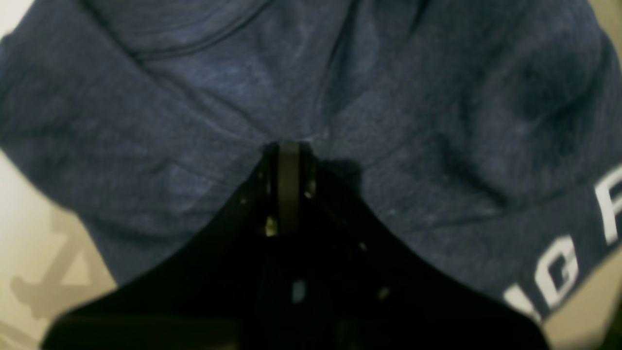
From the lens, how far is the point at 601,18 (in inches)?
4.45

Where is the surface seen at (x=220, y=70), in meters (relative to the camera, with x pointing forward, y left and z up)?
(0.107, 0.036, 0.042)

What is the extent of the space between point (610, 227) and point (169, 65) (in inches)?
8.75

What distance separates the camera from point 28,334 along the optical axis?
0.122 metres

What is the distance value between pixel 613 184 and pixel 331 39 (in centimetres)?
15.2

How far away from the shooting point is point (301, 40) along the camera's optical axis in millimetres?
108

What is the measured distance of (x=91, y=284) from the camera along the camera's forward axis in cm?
11.9

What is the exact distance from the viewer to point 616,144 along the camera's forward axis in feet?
0.390

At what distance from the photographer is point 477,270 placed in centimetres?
12.7

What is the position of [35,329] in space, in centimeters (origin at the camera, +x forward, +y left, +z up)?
(12.2, 12.9, -7.2)

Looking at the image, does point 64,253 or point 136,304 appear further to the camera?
point 64,253

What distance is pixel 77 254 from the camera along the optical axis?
0.377 ft

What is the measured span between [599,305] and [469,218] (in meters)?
0.114

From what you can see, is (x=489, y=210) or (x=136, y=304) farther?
(x=489, y=210)

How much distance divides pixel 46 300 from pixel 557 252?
9.67 inches

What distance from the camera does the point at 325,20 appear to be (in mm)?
107

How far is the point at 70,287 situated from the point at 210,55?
12.1cm

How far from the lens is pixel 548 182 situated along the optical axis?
4.79 inches

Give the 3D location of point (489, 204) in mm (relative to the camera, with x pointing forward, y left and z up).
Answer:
(125, -85, -14)

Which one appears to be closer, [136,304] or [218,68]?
[136,304]
